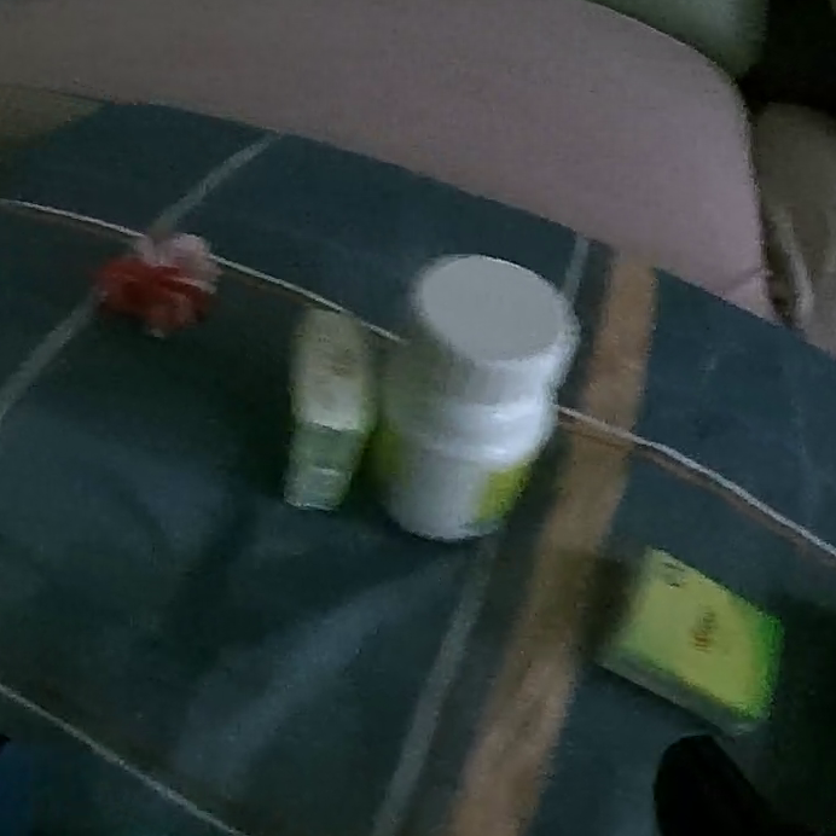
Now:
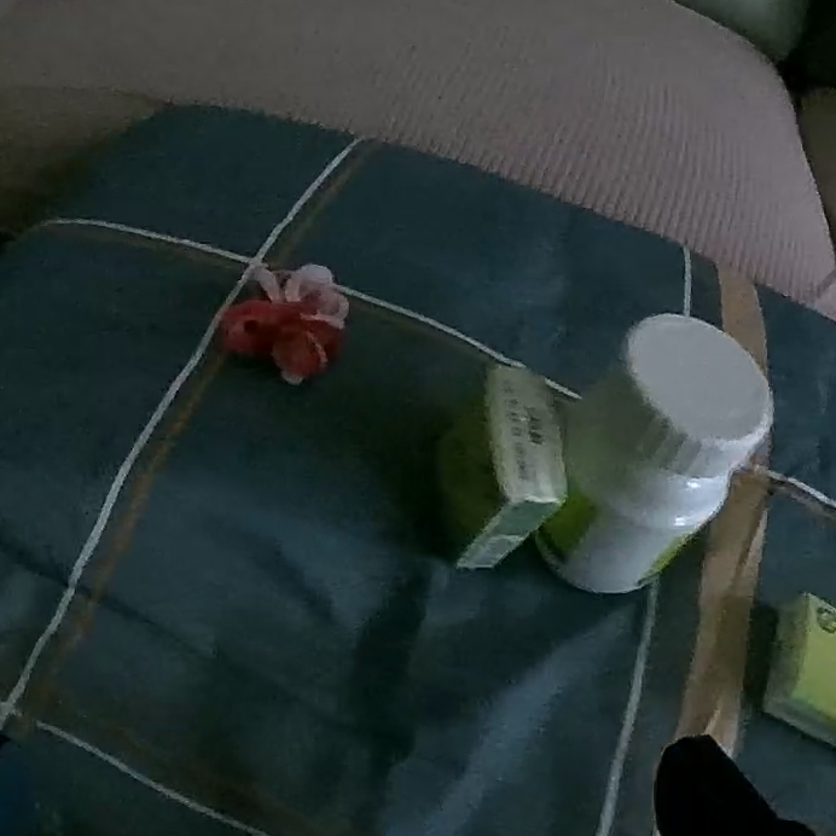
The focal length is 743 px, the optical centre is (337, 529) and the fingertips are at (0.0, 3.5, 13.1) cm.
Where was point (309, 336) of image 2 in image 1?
[178, 297]
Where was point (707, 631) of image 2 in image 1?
[541, 580]
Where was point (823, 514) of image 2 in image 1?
[692, 480]
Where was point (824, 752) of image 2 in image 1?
[669, 711]
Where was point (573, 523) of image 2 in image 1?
[390, 460]
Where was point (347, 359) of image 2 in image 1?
[216, 320]
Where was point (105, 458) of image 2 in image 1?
out of view
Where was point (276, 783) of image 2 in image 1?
[91, 686]
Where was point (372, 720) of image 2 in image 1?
[187, 637]
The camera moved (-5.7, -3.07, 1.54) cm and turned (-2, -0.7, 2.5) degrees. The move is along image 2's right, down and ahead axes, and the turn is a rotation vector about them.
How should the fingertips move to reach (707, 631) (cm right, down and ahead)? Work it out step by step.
Same point in image 1: (541, 580)
Lens distortion: too large to triangulate
Depth by eye: about 24.9 cm
Right of the camera: about 13.7 cm
Down from the camera: about 3.8 cm
Offset = (right, down, depth) - fingertips = (13.7, 3.8, 24.9) - (0.0, 3.5, 13.1) = (13.7, 0.3, 11.8) cm
Between the fingers? no
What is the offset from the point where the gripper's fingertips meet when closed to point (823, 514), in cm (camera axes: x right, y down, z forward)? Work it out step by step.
Same point in image 1: (692, 480)
Lens distortion: too large to triangulate
Depth by eye: about 27.3 cm
Right of the camera: about 21.1 cm
Down from the camera: about -0.7 cm
Offset = (right, down, depth) - fingertips = (21.1, -0.7, 27.3) - (0.0, 3.5, 13.1) = (21.1, -4.2, 14.2) cm
Between the fingers? no
